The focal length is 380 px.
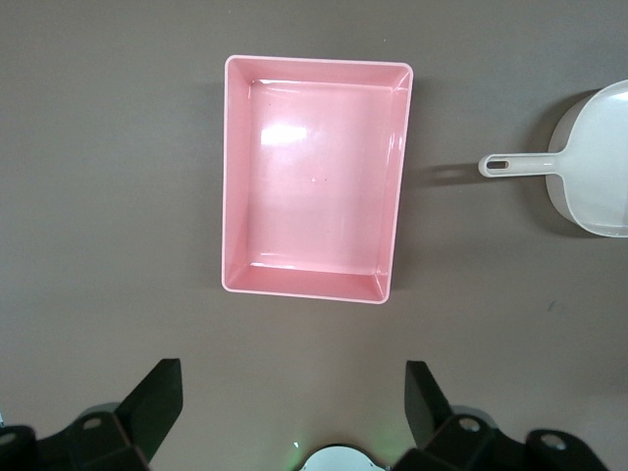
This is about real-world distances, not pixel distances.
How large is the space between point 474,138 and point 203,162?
0.429 m

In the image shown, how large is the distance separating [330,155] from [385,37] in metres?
0.190

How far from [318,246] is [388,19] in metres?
0.360

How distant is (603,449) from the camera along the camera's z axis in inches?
27.00

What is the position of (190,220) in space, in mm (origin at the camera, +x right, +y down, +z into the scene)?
(-211, -32, 634)

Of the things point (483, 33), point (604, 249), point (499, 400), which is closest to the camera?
point (483, 33)

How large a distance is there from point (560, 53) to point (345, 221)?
401 mm

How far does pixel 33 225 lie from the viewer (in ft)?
2.132

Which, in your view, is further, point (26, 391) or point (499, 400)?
point (26, 391)

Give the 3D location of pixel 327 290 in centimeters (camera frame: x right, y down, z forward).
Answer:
(1.5, 7.7, 57.2)

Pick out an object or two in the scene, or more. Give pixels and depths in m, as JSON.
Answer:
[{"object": "bin", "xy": [314, 177], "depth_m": 0.608}]

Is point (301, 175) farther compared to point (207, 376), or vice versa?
point (207, 376)

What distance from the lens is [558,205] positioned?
59.7cm

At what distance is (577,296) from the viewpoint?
629mm

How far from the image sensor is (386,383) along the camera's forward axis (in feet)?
2.228

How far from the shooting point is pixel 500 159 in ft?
1.699

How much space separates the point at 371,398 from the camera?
0.687 metres

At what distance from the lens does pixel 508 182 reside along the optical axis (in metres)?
0.597
